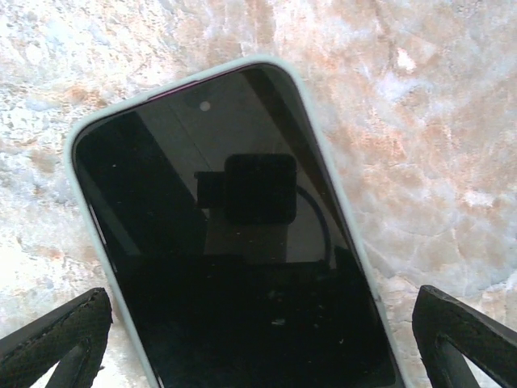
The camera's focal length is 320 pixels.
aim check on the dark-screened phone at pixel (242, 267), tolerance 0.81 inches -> yes
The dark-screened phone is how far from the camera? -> approximately 4 inches
